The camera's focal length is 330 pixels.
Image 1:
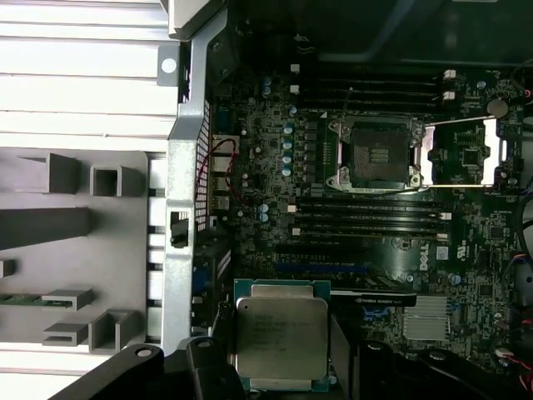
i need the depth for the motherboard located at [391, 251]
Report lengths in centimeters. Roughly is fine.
Maybe 33 cm.
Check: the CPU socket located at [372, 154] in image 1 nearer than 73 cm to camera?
Yes
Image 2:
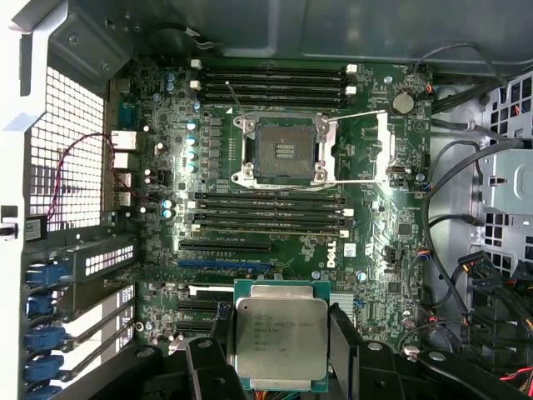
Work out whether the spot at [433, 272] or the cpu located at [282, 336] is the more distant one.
Probably the spot at [433, 272].
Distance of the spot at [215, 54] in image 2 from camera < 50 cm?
Yes
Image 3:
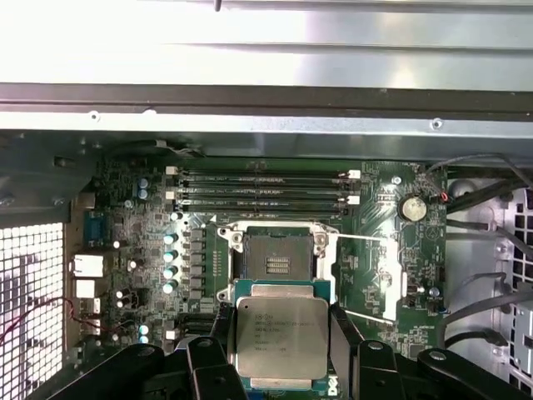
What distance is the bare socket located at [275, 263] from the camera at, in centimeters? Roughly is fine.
Roughly 28 cm.
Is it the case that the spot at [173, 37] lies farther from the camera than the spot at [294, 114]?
Yes
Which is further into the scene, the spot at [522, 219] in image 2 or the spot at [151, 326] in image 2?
Looks like the spot at [151, 326] in image 2.
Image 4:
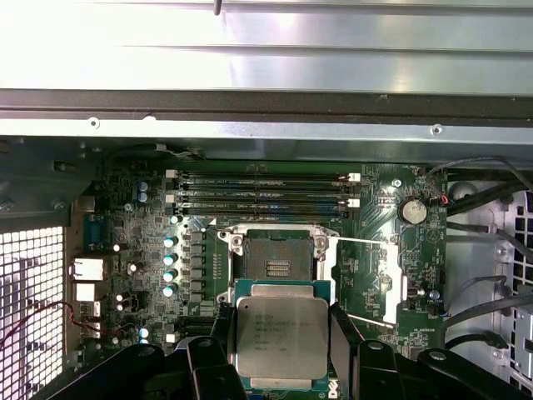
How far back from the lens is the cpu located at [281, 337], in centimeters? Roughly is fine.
Depth: 15 cm.
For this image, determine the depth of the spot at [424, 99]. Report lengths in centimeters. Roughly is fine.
Close to 13 cm.
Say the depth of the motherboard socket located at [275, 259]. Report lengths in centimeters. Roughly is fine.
28 cm from the camera.
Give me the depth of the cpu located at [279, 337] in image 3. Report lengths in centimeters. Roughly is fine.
I'd estimate 15 cm.
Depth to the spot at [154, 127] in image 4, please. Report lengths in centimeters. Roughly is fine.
I'd estimate 13 cm.
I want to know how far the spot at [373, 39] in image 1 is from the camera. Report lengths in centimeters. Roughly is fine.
It's about 29 cm away.
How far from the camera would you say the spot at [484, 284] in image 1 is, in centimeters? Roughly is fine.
That's 33 cm.
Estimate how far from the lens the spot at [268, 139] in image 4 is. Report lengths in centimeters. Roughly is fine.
14 cm or so.
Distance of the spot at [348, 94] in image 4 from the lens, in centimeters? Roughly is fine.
The camera is 13 cm from the spot at [348, 94] in image 4.
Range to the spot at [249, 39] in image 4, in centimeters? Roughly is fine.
Estimated at 30 cm.
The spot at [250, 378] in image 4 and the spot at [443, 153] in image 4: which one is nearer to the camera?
The nearer one is the spot at [250, 378] in image 4.
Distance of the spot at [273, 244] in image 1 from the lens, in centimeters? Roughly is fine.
33 cm, roughly.
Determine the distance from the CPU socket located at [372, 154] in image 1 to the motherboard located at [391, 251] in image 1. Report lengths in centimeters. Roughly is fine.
The distance is about 10 cm.
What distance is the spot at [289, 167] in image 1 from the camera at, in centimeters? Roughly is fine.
The camera is 33 cm from the spot at [289, 167] in image 1.
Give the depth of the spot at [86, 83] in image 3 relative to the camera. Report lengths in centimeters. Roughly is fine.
Somewhere near 13 cm.
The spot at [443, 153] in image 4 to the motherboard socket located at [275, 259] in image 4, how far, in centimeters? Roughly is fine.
Best guess: 15 cm.
